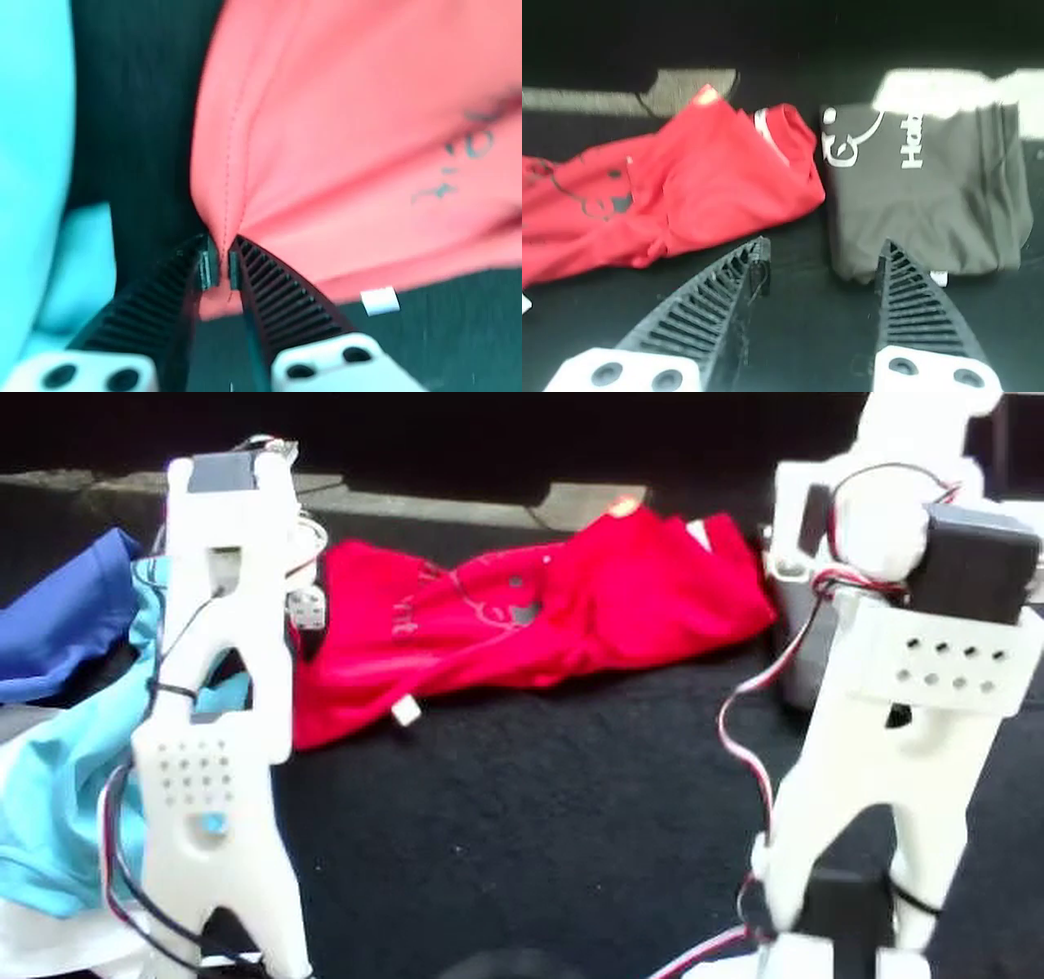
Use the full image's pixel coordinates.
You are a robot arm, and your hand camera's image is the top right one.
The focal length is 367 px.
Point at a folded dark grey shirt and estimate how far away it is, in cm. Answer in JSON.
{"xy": [921, 188], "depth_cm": 32.7}
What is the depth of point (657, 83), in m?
0.359
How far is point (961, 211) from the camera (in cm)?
32.2
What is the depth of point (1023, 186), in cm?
32.0
